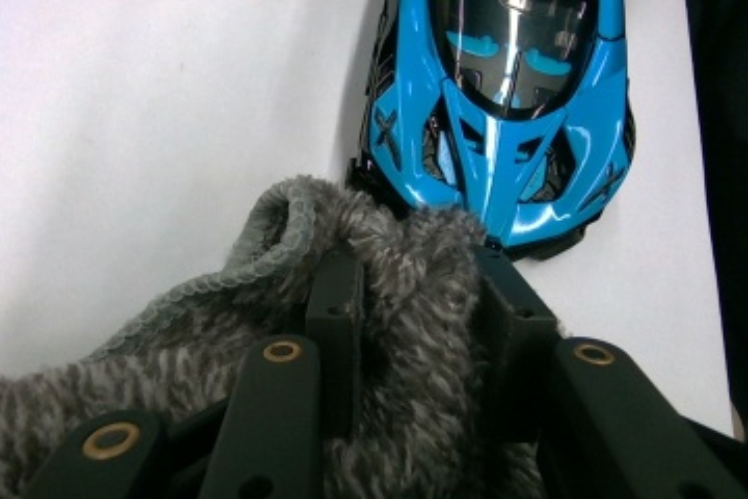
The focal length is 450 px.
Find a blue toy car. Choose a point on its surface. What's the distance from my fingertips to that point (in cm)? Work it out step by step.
Where the fingertips would meet: pixel (408, 279), depth: about 11.4 cm
Blue toy car: pixel (499, 129), depth: about 10.9 cm
Forward = object depth - fingertip depth = 10.9 - 11.4 = -0.5 cm
Right of the fingertips: about 2.2 cm
Down from the fingertips: about -3.7 cm
Distance = sqrt(forward^2 + right^2 + down^2) = sqrt((-0.5)^2 + 2.2^2 + (-3.7)^2) = 4.3 cm
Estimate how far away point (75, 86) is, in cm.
11.9
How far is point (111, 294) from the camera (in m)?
0.108
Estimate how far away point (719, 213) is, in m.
0.215
